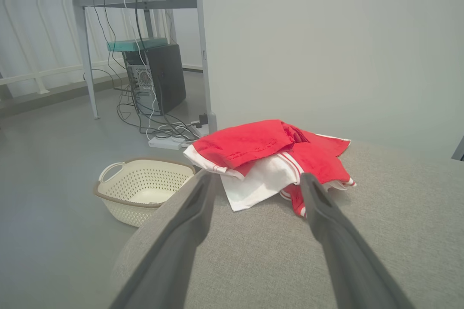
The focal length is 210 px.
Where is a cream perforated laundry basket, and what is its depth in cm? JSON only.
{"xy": [137, 189], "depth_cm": 85.0}
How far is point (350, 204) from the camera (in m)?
0.307
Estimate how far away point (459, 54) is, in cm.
56.3
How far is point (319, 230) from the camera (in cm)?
8.0
